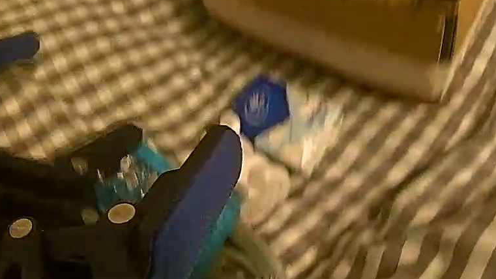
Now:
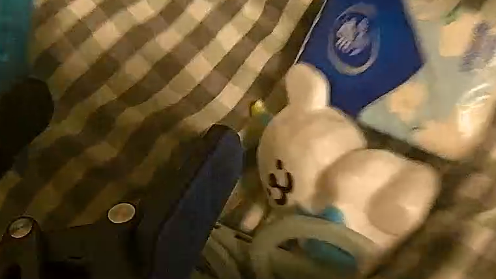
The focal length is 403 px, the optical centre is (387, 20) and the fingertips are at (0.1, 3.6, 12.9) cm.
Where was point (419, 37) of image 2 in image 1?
[289, 108]
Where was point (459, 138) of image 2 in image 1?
[301, 159]
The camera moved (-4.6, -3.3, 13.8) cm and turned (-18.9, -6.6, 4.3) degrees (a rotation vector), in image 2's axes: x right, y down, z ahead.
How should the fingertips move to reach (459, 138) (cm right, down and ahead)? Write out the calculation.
In image 1: (301, 159)
Lens distortion: too large to triangulate
Estimated depth: about 12.9 cm
Right of the camera: about 2.4 cm
Down from the camera: about 3.9 cm
Offset = (right, down, depth) - fingertips = (2.4, 3.9, 12.9) - (0.1, 3.6, 12.9) = (2.3, 0.3, 0.0) cm
Would closing now pinch that exact spot? maybe
